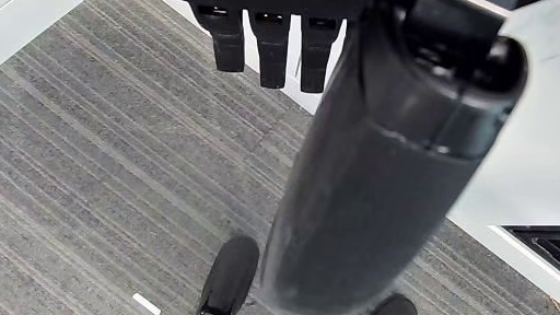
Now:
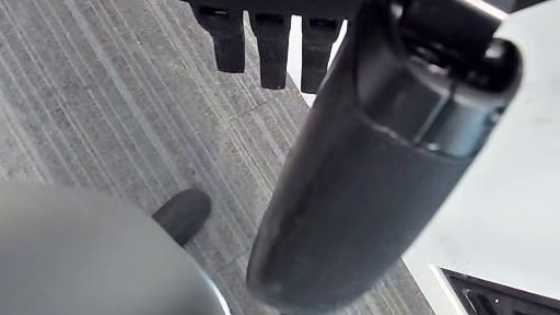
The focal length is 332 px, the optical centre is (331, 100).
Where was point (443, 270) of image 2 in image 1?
[505, 227]
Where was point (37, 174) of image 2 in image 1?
[88, 277]
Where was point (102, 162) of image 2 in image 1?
[141, 244]
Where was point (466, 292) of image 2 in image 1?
[535, 241]
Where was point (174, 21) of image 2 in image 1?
[156, 86]
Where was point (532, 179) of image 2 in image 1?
[553, 119]
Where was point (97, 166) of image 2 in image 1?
[139, 250]
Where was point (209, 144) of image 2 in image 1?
[234, 189]
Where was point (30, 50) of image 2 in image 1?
[36, 167]
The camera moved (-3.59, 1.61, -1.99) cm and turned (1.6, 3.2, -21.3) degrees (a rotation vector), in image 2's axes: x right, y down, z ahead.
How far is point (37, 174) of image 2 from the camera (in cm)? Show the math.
In image 1: (88, 277)
Lens distortion: small
Without the rotation = (88, 277) rotated by (-1.6, -3.2, 21.3) degrees = (2, 187)
Shift in x = 2 - 37 = -35 px
Pixels from centre = 2 - 331 = -329 px
Depth = (focal length · move right - pixels from centre · move ahead) / shift = (332 · (-3.59) - (-329) · (-1.99)) / (-35) = (-1191.88 - 654.71) / (-35) = -1846.59 / (-35) = 52.8 cm
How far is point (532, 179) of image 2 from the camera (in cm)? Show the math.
In image 1: (553, 119)
Lens distortion: small
Without the rotation = (553, 119) rotated by (-1.6, -3.2, 21.3) degrees = (506, 201)
Shift in x = 506 - 532 = -26 px
Pixels from centre = 506 - 331 = 175 px
Depth = (focal length · move right - pixels from centre · move ahead) / shift = (332 · (-3.59) - 175 · (-1.99)) / (-26) = (-1191.88 - (-348.25)) / (-26) = -843.63 / (-26) = 32.4 cm
